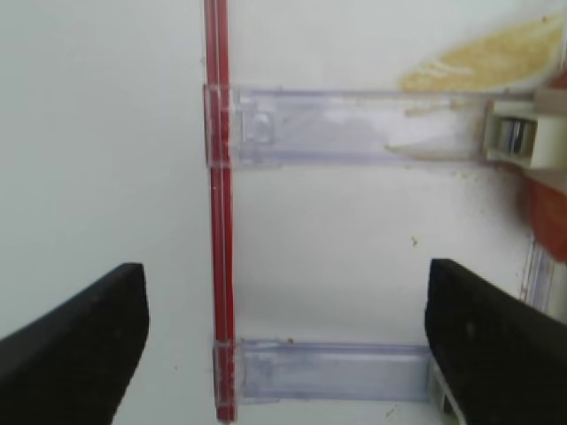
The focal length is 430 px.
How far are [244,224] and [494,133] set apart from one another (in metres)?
0.129

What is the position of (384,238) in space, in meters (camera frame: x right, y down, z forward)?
(0.053, 0.024, 0.228)

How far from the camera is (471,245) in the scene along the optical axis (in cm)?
22.7

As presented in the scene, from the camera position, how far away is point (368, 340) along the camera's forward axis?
0.803 ft

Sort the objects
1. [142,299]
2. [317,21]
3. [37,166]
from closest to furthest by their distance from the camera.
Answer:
[142,299], [317,21], [37,166]

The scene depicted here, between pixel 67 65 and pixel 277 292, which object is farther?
pixel 277 292

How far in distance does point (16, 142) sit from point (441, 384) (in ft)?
0.829

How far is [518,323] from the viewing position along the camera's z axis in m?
0.082

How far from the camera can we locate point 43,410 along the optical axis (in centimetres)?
7.2

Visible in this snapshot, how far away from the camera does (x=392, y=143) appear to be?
0.704ft

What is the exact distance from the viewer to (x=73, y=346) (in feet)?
0.270

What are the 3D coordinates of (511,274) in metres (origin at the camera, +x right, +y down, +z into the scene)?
(0.120, 0.044, 0.231)

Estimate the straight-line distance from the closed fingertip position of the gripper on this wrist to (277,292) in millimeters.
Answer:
121

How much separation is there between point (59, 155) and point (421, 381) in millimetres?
232

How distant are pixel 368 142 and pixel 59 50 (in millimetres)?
154

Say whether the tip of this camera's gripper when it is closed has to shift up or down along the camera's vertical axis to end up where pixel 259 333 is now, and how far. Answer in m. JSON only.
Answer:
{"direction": "down", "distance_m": 0.052}

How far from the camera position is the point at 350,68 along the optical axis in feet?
0.675

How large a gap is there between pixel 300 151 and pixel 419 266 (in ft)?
0.290

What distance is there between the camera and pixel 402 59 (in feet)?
0.669

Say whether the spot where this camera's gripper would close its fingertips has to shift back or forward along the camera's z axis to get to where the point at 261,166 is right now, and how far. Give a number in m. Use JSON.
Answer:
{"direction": "forward", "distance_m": 0.098}

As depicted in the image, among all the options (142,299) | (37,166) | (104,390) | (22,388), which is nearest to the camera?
(22,388)

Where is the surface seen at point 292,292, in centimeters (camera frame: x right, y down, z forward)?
(0.5, 5.5, 23.8)

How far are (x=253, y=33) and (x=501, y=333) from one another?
16.6 centimetres

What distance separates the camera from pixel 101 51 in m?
0.207

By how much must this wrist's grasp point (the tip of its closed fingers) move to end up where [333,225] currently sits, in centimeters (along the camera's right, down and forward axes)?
(2.5, -1.0, 10.6)

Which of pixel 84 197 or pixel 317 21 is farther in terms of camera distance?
pixel 84 197
